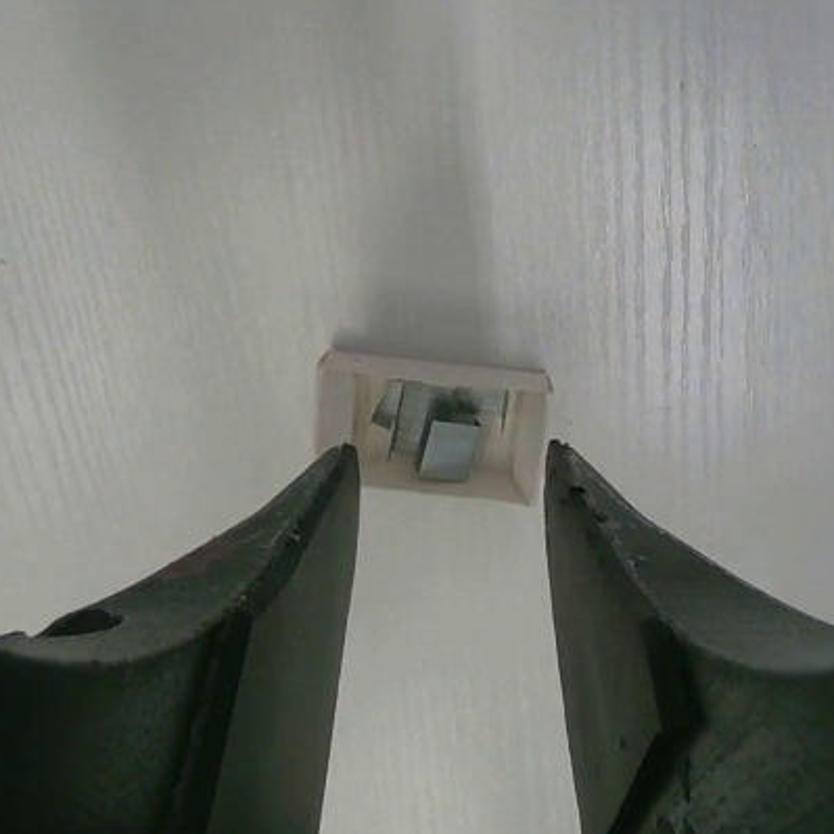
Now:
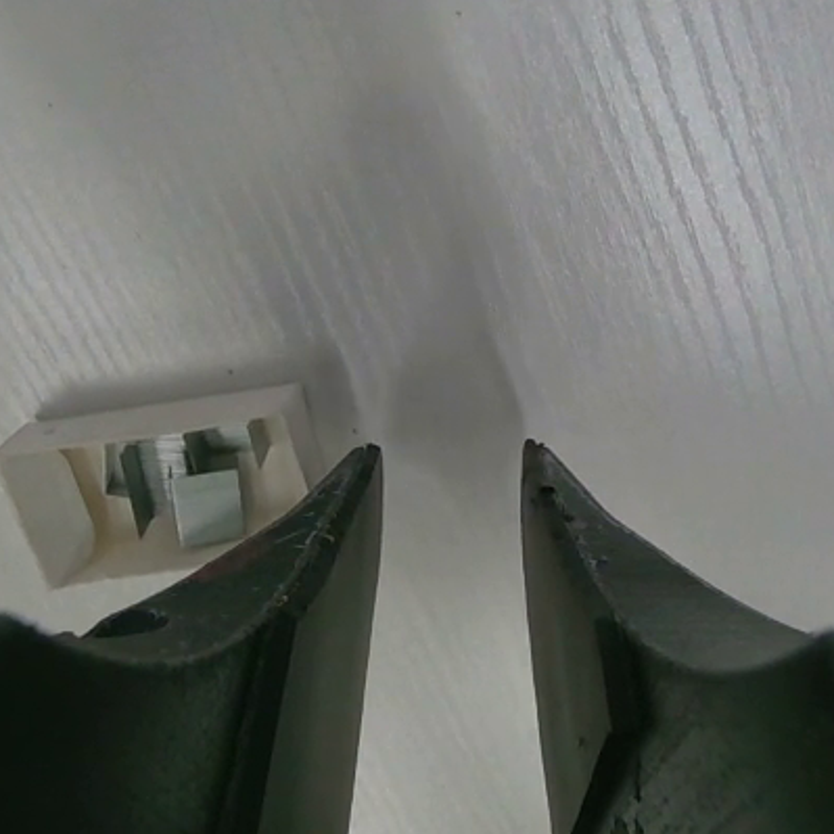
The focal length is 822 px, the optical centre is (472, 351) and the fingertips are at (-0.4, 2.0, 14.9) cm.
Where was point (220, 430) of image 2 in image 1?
[475, 393]
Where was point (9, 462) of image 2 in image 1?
[320, 375]
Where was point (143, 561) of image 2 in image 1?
[389, 480]
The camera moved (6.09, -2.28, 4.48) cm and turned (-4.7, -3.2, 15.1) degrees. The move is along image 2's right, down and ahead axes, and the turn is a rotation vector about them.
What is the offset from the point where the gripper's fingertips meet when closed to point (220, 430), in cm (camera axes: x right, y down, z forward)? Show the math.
In image 1: (475, 393)
Lens distortion: small
Without the rotation = (475, 393) rotated by (4.7, 3.2, -15.1) degrees = (522, 318)
Shift in x = 522 − 220 = 302 px
Pixels from centre = 522 − 472 = 50 px
Depth = (focal length × move right − pixels from centre × move ahead) ÷ shift = (822 × 6.09 − 50 × 4.48) ÷ 302 = (5005.98 − 224) ÷ 302 = 4781.98 ÷ 302 = 15.8 cm
Right of the camera = (x − centre x) × depth ÷ focal length = (220 − 472) × 15.8 ÷ 822 = -4.8 cm
Down from the camera = (y − centre y) × depth ÷ focal length = (430 − 351) × 15.8 ÷ 822 = 1.5 cm
From the fingertips = (right, down, depth) − fingertips = (-4.8, 1.5, 15.8) − (-0.4, 2.0, 14.9) = (-4.4, -0.5, 0.9) cm
Would closing now pinch that exact spot? maybe
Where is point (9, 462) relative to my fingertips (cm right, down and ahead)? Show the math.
In image 1: (320, 375)
Lens distortion: small
Without the rotation = (320, 375) rotated by (4.7, 3.2, -15.1) degrees = (369, 341)
Shift in x = 369 − 9 = 360 px
Pixels from centre = 369 − 472 = -103 px
Depth = (focal length × move right − pixels from centre × move ahead) ÷ shift = (822 × 6.09 − (-103) × 4.48) ÷ 360 = (5005.98 − (-461.44)) ÷ 360 = 5467.42 ÷ 360 = 15.2 cm
Right of the camera = (x − centre x) × depth ÷ focal length = (9 − 472) × 15.2 ÷ 822 = -8.6 cm
Down from the camera = (y − centre y) × depth ÷ focal length = (462 − 351) × 15.2 ÷ 822 = 2.1 cm
From the fingertips = (right, down, depth) − fingertips = (-8.6, 2.1, 15.2) − (-0.4, 2.0, 14.9) = (-8.2, 0.1, 0.3) cm
Would closing now pinch that exact spot? no
